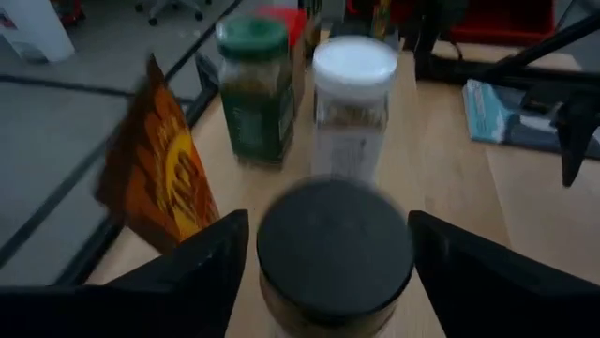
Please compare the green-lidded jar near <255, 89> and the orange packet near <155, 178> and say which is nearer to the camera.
orange packet
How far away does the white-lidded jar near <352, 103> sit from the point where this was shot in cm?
15.9
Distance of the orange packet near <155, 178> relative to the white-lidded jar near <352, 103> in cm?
10.1
